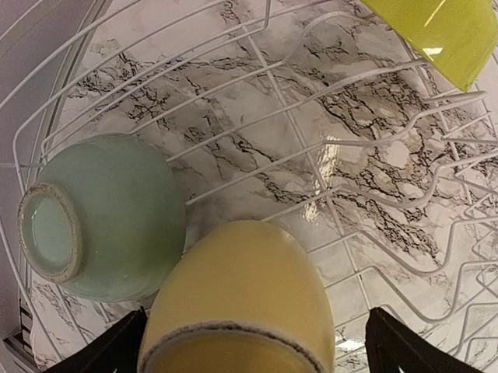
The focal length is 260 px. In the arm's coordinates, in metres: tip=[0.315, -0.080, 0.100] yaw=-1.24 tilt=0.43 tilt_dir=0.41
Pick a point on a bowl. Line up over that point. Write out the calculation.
Bowl: at (101, 217)
Spot straight below the gripper: (261, 264)
Error right in the picture ~ -0.077 m
Error up in the picture ~ 0.041 m
Picture right, in the arm's axes = (cos(yaw), sin(yaw)) = (cos(-1.24), sin(-1.24)) = (0.325, -0.946)
Picture up, in the arm's axes = (-sin(yaw), cos(yaw)) = (0.946, 0.325)
Move = error right * picture right + error up * picture up = -0.077 * (0.325, -0.946) + 0.041 * (0.946, 0.325) = (0.014, 0.086) m
New position = tip + move = (0.315, -0.080) + (0.014, 0.086) = (0.329, 0.006) m
Length of the move = sqrt(0.014**2 + 0.086**2) = 0.087 m
Lined up already (within 0.02 m)? 0.087 >= 0.02, so no
